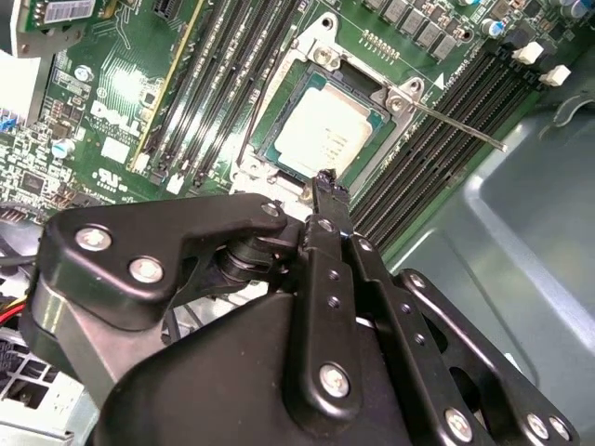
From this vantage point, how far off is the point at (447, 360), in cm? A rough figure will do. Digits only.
10
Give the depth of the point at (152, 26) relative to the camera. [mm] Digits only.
174
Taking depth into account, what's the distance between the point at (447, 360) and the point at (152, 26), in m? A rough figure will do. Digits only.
0.19
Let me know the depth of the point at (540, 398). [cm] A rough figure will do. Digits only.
9
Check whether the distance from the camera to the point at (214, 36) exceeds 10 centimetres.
Yes
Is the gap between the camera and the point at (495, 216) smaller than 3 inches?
No
